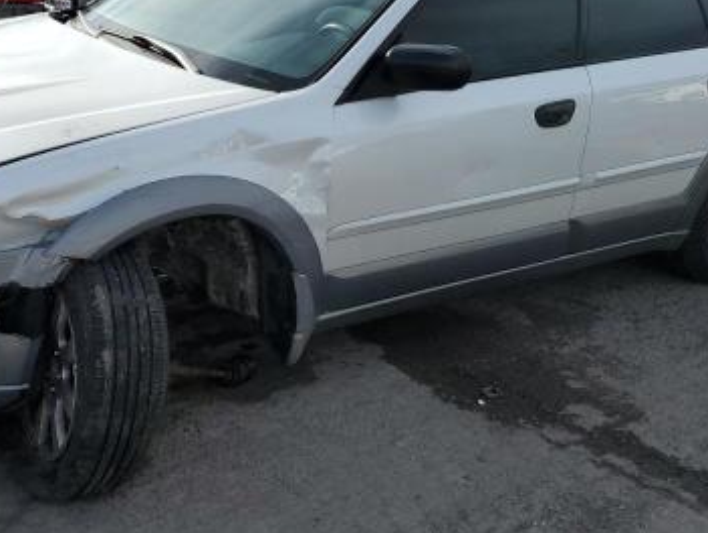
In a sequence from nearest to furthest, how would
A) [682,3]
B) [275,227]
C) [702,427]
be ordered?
[275,227]
[702,427]
[682,3]

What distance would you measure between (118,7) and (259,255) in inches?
56.7

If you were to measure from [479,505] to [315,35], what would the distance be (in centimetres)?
157

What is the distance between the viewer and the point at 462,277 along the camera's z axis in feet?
13.1

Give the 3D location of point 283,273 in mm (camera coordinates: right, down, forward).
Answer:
(-220, 22, 3417)

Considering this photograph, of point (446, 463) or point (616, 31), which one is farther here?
point (616, 31)

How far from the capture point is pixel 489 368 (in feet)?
13.8

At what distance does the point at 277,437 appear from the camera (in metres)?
3.56

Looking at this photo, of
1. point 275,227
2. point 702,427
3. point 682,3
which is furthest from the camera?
point 682,3

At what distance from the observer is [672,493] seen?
346 centimetres

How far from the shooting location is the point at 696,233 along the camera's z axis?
16.5 feet

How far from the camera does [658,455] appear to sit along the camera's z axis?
370 centimetres

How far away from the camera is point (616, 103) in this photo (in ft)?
13.9

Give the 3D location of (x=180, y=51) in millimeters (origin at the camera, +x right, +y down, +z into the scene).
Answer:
(-590, -731, 3679)

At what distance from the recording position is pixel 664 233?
4.80 m

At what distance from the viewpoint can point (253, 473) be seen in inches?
131

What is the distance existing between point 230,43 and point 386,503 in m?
1.58

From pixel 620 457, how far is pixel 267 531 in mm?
1250

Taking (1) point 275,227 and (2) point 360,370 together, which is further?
(2) point 360,370

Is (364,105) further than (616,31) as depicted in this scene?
No

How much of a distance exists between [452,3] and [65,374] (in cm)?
183

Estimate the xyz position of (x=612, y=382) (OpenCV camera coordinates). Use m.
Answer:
(0.95, 0.43, 4.21)

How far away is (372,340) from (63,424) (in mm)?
1581
